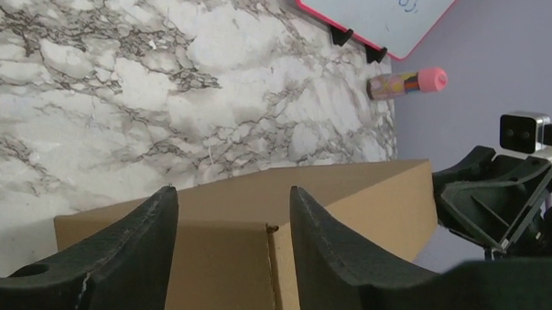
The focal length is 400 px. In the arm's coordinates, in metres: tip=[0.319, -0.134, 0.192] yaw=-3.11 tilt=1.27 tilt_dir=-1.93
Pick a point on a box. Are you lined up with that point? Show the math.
Box: pixel (232, 299)
Where the gripper would land if lowered vertically: (26, 208)
Error right in the image ≈ 0.028 m
Error up in the image ≈ -0.043 m
Image right, in the arm's axes = (cos(yaw), sin(yaw)) = (cos(-3.11), sin(-3.11)) = (-1.000, -0.032)
Image up, in the arm's axes = (-sin(yaw), cos(yaw)) = (0.032, -1.000)
Move = error right * image right + error up * image up = 0.028 * (-1.000, -0.032) + (-0.043) * (0.032, -1.000) = (-0.029, 0.042) m
Goal = tip + move = (0.319, -0.134) + (-0.029, 0.042) = (0.290, -0.092) m
Distance to move = sqrt((-0.029)^2 + 0.042^2) = 0.051 m
Lined up (within 0.02 m)? 0.051 >= 0.02, so no
